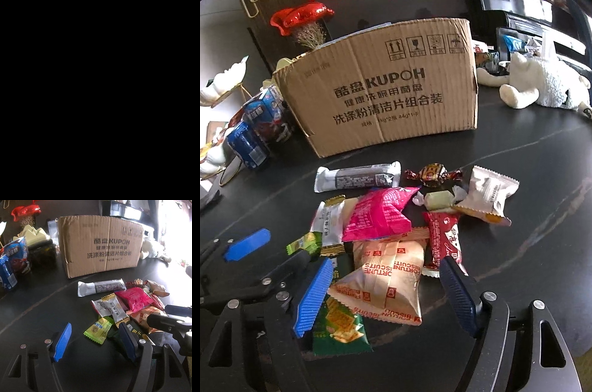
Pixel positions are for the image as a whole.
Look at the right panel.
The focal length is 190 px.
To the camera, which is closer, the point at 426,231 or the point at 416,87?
the point at 426,231

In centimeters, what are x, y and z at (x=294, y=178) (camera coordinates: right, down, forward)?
(-15.7, -3.0, 25.9)

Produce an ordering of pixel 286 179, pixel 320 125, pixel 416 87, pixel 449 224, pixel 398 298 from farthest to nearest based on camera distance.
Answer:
1. pixel 286 179
2. pixel 320 125
3. pixel 416 87
4. pixel 449 224
5. pixel 398 298

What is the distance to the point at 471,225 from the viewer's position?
0.152m

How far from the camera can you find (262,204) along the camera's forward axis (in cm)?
24.2

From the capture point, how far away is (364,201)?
0.504ft

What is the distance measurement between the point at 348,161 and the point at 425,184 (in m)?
0.120

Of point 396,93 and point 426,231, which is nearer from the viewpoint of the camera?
point 426,231

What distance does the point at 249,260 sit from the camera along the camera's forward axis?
17.9cm

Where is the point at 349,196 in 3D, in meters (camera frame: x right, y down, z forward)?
(-0.052, 0.000, 0.204)

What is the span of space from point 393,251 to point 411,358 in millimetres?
84

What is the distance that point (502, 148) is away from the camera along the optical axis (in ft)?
0.664

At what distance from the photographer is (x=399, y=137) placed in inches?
9.37

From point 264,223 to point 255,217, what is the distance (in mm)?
37

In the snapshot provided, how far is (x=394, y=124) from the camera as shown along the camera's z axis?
22.1 cm

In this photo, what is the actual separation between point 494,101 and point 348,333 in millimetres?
399

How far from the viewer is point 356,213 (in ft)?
0.490
